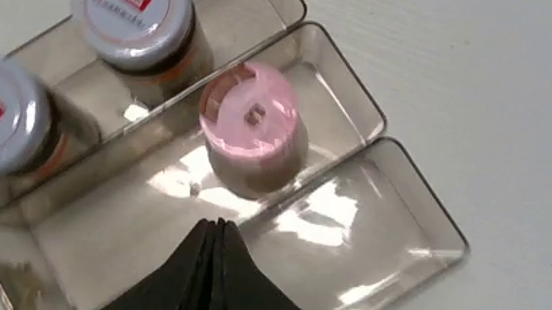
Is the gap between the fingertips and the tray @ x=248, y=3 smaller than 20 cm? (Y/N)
N.
